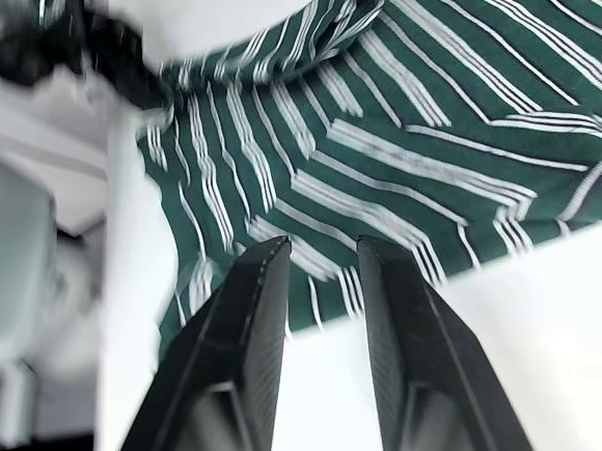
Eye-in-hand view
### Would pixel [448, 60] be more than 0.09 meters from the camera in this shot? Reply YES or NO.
YES.

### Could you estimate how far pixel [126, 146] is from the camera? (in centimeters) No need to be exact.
31 centimeters.

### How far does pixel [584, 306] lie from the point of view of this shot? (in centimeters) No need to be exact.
11 centimeters.

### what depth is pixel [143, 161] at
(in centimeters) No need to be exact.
29 centimeters.

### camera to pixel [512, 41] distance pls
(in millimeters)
170 millimeters.

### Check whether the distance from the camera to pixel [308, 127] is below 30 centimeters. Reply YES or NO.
YES.

